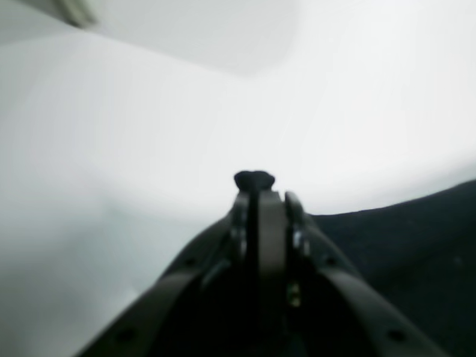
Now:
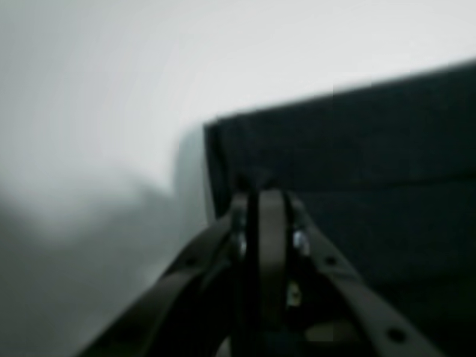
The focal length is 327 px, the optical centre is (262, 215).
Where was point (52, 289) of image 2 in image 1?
out of view
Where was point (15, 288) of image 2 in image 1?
out of view
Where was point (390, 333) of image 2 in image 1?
on the gripper
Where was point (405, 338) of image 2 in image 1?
on the gripper
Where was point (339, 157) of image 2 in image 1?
out of view
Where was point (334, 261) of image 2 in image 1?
on the gripper
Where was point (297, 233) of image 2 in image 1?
on the gripper
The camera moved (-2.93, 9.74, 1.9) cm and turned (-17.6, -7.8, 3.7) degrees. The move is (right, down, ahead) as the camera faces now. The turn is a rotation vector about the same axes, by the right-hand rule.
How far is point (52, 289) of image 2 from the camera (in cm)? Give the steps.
Same point in image 1: out of view, so can't triangulate
Depth by eye ~ 25.3 cm
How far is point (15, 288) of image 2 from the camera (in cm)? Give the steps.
Same point in image 1: out of view, so can't triangulate
Depth by eye ~ 26.2 cm
